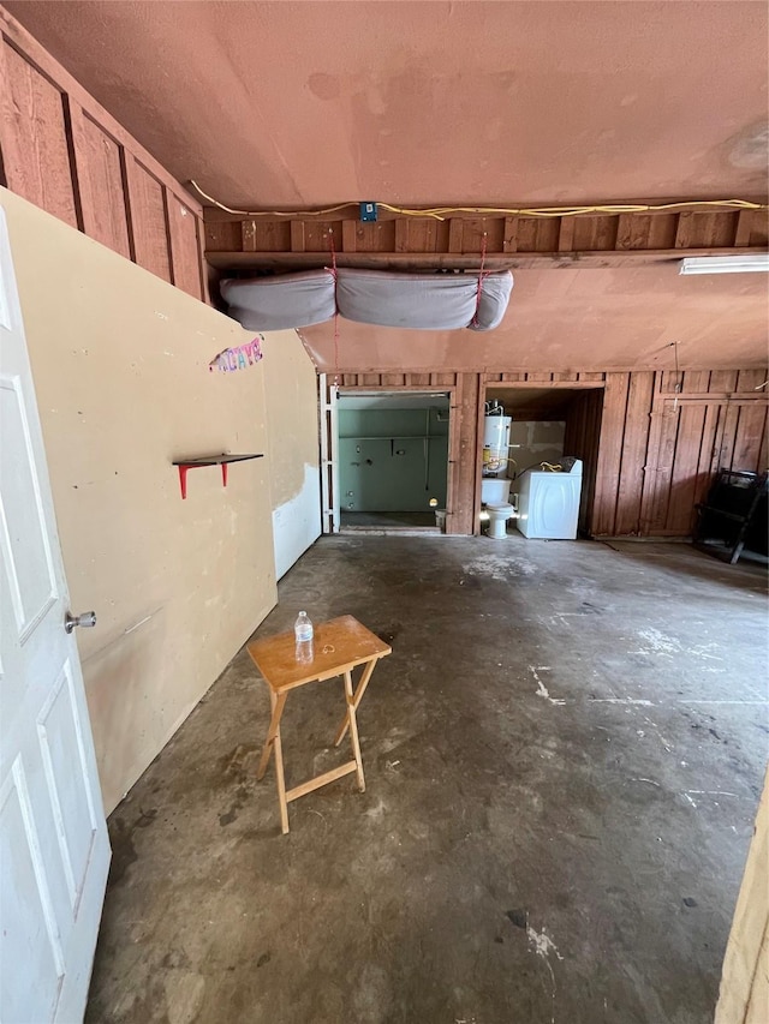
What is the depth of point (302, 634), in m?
1.54
